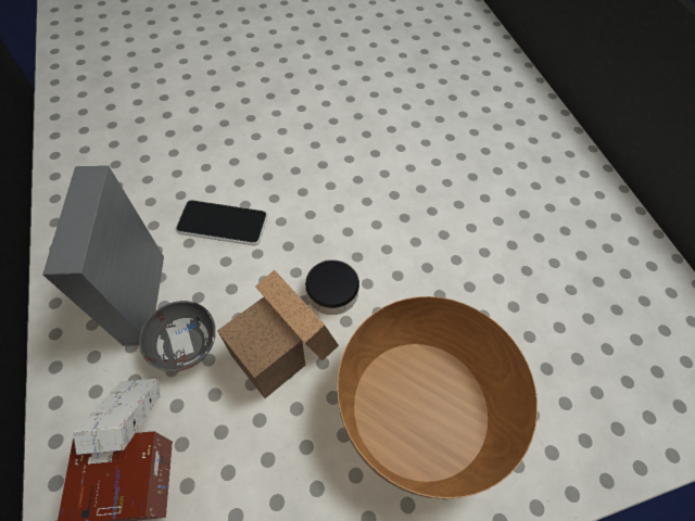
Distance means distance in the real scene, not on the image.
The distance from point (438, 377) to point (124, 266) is 0.46 metres.
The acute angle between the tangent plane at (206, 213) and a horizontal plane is 0°.
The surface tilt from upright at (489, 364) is 16°.
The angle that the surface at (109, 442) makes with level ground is 40°.
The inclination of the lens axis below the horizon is 60°.
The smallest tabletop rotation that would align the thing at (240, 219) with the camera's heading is 84°.
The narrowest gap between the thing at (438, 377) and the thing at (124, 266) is 0.29 metres.
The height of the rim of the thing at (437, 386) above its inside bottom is 0.11 metres.
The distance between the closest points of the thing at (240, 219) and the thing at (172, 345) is 0.14 metres.
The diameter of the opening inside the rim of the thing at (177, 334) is 0.10 metres.
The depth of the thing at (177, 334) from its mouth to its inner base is 0.04 metres.
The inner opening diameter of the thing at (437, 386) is 0.24 metres.
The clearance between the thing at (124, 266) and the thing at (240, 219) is 0.05 metres.
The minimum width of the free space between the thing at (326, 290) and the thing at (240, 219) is 0.11 metres.
